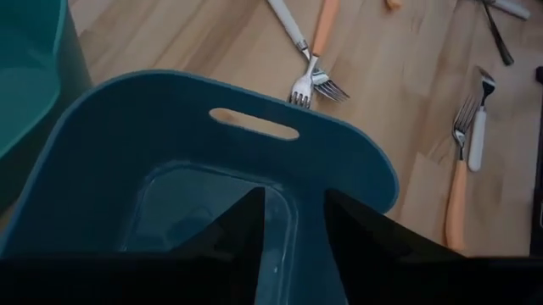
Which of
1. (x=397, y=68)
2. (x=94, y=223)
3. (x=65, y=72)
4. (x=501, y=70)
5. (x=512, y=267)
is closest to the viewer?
(x=512, y=267)

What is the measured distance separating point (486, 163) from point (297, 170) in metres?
0.300

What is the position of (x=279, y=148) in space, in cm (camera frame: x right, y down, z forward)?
(0.5, -0.5, 20.7)

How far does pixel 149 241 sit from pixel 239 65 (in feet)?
0.626

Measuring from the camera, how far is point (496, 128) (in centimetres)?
39.0

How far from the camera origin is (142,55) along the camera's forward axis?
0.862 ft

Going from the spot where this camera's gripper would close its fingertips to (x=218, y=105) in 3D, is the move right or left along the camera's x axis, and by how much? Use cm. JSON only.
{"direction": "left", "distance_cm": 4.3}

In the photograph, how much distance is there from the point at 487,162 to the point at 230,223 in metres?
0.421

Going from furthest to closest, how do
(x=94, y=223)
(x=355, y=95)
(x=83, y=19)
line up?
(x=355, y=95)
(x=83, y=19)
(x=94, y=223)

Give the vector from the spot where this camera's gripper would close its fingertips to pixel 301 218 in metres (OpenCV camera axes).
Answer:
(0.016, 0.040, 0.146)

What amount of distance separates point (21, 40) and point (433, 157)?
1.437ft

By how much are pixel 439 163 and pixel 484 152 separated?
0.282ft

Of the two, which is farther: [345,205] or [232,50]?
[232,50]

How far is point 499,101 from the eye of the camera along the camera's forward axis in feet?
1.331

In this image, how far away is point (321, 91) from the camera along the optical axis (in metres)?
0.309

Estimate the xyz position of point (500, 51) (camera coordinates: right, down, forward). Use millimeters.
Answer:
(363, -166, 434)

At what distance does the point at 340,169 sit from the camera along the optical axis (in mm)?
194

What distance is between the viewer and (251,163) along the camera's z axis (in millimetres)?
239

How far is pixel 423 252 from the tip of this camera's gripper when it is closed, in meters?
0.055

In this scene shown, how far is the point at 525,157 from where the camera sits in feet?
1.291

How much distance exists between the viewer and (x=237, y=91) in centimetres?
15.1

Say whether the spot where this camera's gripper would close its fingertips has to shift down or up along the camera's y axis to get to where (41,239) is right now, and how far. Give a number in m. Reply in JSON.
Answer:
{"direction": "down", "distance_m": 0.019}

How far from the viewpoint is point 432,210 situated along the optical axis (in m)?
0.321

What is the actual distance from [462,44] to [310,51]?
264 mm

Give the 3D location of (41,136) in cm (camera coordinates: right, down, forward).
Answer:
(-14.5, -1.1, 17.0)

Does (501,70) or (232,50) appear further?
(501,70)

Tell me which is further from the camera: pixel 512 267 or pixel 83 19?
pixel 83 19
